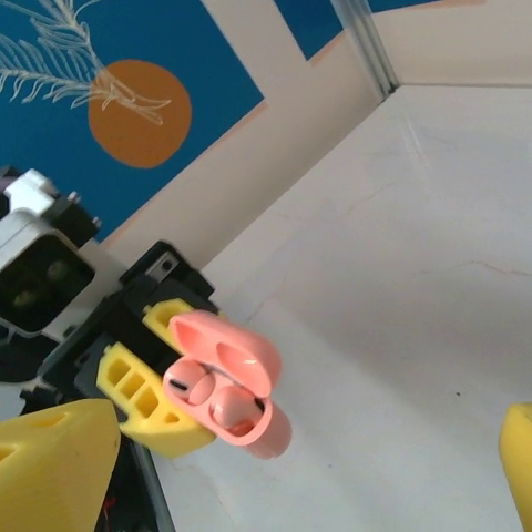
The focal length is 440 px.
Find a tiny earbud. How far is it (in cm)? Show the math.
Position in the image: (192, 382)
Endpoints: (176, 396), (203, 366)
Size in the image = sqrt((203 - 176)**2 + (396 - 366)**2) = 40 px
Actual size ~ 1.6 cm
Distance = focal length * actual size / size in the image = 440 * 1.6 / 40 = 17.6 cm
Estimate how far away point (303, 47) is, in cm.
78.4
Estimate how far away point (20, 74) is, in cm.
59.2
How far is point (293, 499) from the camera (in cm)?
38.8
